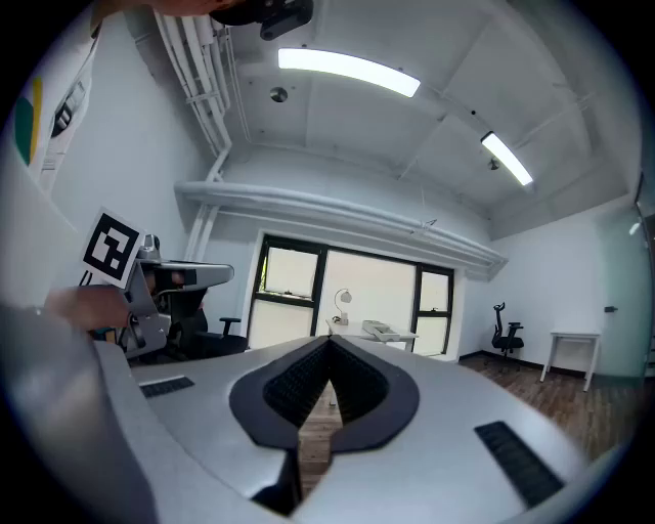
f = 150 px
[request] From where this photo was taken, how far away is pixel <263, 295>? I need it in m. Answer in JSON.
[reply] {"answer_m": 2.09}
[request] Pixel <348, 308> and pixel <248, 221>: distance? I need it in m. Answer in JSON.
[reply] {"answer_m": 1.92}
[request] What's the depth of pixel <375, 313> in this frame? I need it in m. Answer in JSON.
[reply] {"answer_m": 2.33}
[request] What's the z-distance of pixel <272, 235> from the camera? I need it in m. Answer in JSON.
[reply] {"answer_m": 2.21}
